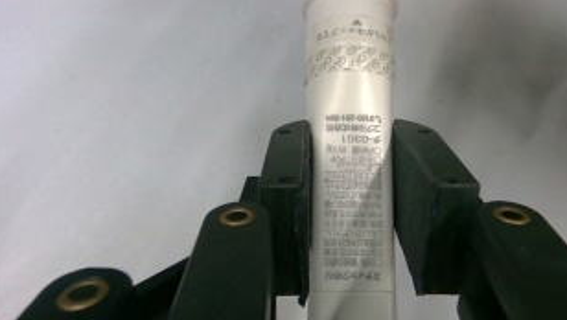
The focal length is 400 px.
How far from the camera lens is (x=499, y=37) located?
19.4cm

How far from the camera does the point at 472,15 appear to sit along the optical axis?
0.200m

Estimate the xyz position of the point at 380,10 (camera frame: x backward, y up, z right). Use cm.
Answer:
(-9.6, 3.7, 2.4)

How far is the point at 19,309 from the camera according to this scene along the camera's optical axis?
14.9 cm

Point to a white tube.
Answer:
(350, 164)

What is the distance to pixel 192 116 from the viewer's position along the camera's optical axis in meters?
0.180

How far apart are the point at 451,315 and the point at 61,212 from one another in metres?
0.156

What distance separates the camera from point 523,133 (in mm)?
172

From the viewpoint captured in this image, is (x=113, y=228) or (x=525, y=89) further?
(x=525, y=89)

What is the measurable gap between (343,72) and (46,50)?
6.50 inches

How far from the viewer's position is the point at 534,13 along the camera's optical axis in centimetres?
20.0

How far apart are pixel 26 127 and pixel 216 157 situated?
3.24 inches

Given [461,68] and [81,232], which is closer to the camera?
[81,232]

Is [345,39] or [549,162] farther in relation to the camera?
[549,162]

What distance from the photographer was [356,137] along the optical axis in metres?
0.089

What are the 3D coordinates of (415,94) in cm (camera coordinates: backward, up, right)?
(-18.2, 3.0, 6.1)

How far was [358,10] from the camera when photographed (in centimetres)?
9.5

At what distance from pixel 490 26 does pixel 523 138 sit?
65 millimetres
